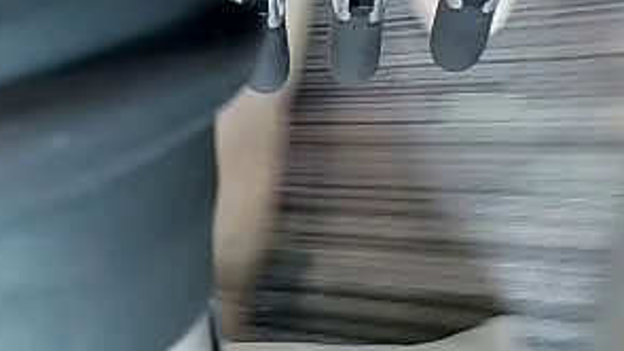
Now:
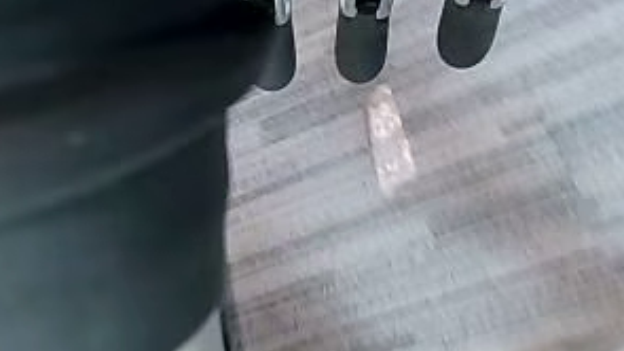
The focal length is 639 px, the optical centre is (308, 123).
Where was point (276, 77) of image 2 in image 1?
on the gripper
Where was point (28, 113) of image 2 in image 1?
on the gripper
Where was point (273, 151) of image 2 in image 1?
out of view
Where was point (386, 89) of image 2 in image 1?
out of view
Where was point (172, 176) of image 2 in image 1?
on the gripper
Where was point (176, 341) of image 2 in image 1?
on the gripper
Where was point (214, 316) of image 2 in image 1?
on the gripper
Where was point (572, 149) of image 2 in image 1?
out of view
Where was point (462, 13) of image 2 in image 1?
on the gripper
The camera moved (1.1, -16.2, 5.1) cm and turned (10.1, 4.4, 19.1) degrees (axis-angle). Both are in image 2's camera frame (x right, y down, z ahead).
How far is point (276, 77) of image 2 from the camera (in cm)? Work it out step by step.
In image 1: it moves with the camera, so can't triangulate
Estimated depth: about 16.2 cm
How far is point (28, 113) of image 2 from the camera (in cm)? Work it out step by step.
In image 1: it moves with the camera, so can't triangulate
Estimated depth: about 5.4 cm
